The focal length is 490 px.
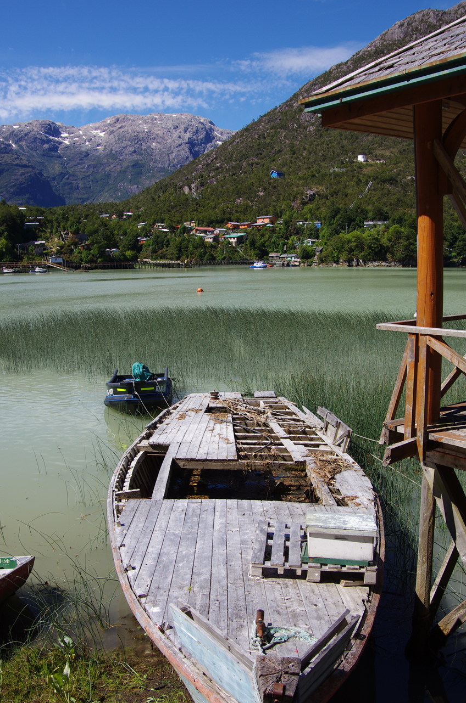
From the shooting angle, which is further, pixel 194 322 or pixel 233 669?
pixel 194 322

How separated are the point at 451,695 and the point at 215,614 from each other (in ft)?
6.60

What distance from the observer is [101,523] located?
6.00m

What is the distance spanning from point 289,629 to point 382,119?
386 cm

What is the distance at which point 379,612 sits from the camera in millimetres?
4394

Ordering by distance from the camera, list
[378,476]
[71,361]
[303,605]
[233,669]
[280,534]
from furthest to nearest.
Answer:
[71,361]
[378,476]
[280,534]
[303,605]
[233,669]

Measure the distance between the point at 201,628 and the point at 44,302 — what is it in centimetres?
2874

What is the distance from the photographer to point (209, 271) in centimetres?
7409

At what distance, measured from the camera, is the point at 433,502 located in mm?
3838

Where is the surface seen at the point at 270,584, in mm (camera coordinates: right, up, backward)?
(258, -1630, -3396)

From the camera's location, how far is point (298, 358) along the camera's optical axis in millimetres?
13392

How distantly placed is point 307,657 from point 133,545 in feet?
6.65

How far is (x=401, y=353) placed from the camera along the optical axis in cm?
1337

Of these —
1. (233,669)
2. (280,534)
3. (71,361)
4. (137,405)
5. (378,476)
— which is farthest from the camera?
(71,361)

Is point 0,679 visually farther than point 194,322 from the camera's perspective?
No

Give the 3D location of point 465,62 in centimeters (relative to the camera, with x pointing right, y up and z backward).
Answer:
(138, 171, -302)

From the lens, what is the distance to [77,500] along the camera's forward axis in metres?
6.61

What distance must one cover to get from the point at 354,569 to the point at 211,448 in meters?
2.94

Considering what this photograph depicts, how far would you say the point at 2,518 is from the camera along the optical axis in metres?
6.12

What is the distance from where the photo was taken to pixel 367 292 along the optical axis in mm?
30805

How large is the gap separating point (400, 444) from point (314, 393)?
20.8ft

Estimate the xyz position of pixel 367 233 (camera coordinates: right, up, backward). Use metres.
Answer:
(21.30, 18.69, -79.44)

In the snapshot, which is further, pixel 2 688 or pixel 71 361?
pixel 71 361
